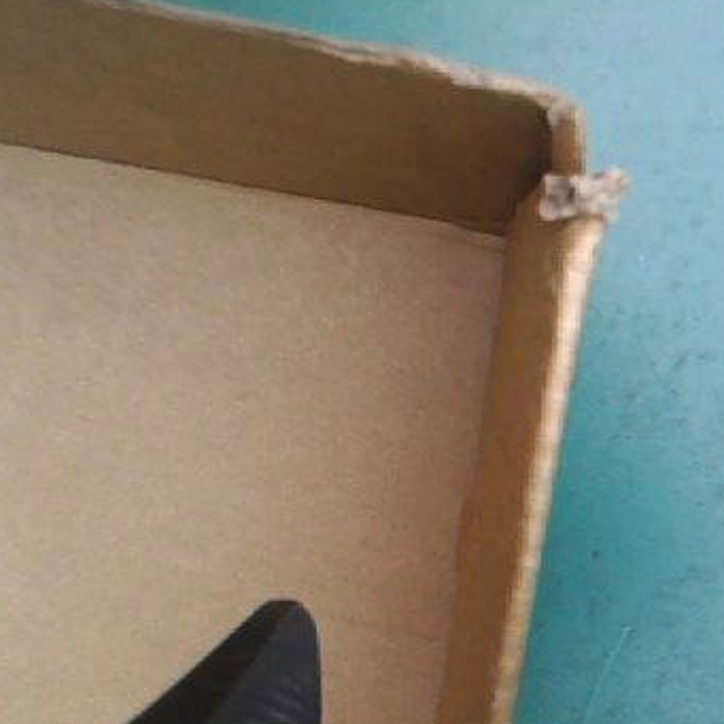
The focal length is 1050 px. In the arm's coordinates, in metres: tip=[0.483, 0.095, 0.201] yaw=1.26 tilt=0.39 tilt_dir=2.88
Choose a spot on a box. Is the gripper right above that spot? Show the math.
Box: pixel (213, 296)
Spot straight below the gripper: (529, 557)
Offset right in the picture: about -0.071 m
Offset up in the picture: about 0.058 m
Picture right, in the arm's axes = (cos(yaw), sin(yaw)) = (cos(1.26), sin(1.26)) = (0.306, 0.952)
Picture up, in the arm's axes = (-sin(yaw), cos(yaw)) = (-0.952, 0.306)
Move = offset right * picture right + offset up * picture up = -0.071 * (0.306, 0.952) + 0.058 * (-0.952, 0.306) = (-0.077, -0.050) m
Goal = tip + move = (0.483, 0.095) + (-0.077, -0.050) = (0.406, 0.045) m
Length of the move = sqrt((-0.077)^2 + (-0.050)^2) = 0.092 m
Lined up (within 0.02 m)? 0.092 >= 0.02, so no
